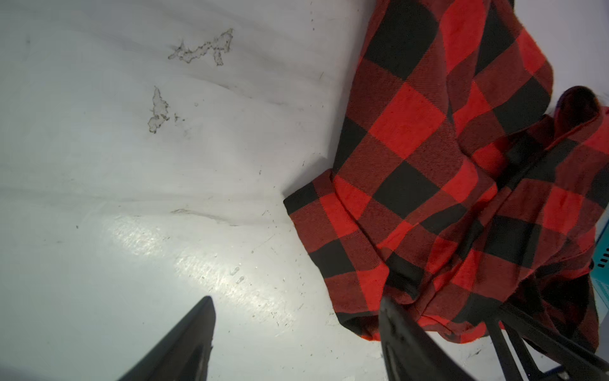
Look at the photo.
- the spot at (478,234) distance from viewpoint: 0.221 metres
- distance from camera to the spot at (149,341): 0.171 metres
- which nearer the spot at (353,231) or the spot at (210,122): the spot at (210,122)
